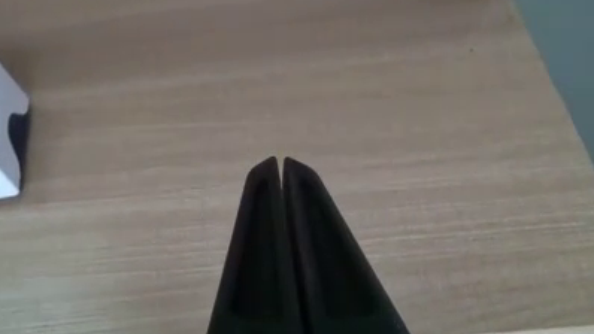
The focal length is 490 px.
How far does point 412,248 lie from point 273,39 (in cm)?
24.1

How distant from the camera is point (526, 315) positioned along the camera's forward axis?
358 millimetres

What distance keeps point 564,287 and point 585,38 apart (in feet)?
4.73

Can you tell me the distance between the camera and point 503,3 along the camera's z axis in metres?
0.53

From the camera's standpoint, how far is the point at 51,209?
37.5 centimetres

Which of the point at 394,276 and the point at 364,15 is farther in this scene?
the point at 364,15

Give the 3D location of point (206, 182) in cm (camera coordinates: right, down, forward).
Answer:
(-7.5, 1.3, 39.7)

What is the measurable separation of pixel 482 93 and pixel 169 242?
1.009ft

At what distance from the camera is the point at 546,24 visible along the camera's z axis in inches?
62.87

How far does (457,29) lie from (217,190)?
0.946 ft

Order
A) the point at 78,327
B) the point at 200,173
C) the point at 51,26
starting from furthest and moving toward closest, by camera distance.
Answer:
the point at 51,26 → the point at 200,173 → the point at 78,327

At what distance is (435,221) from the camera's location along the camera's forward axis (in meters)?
0.39

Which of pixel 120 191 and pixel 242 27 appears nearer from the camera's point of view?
pixel 120 191

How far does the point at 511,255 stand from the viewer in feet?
1.26

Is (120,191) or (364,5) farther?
(364,5)

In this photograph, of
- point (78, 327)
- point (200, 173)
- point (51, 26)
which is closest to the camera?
point (78, 327)

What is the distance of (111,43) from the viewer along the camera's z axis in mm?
478

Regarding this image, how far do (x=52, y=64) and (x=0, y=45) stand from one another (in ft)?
0.23

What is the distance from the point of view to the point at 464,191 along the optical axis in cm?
41.1

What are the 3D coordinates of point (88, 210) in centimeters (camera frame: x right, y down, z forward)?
(-16.9, 3.5, 37.7)

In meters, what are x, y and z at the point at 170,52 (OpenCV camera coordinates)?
(-0.124, -0.111, 0.472)

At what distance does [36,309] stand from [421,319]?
279 millimetres

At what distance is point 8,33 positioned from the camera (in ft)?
1.59
